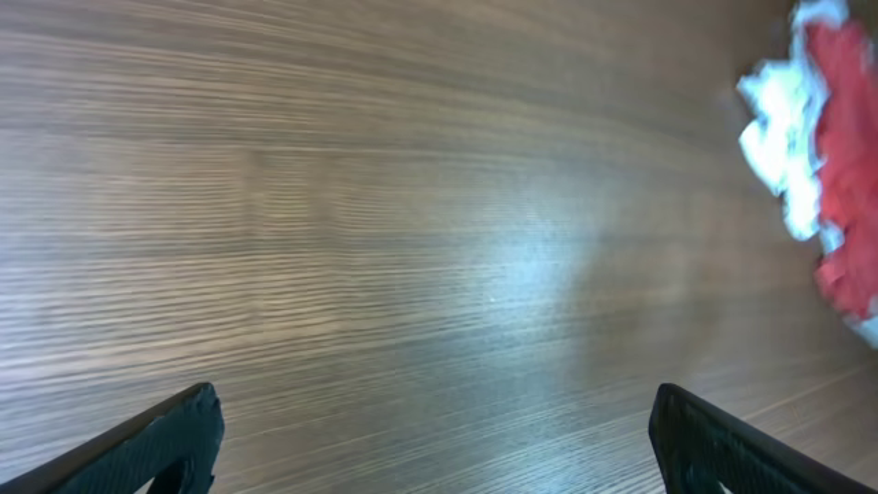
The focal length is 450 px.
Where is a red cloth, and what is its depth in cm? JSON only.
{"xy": [840, 50], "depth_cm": 55.7}
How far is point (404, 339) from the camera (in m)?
0.25
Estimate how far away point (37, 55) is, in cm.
17.8
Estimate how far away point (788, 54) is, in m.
0.56
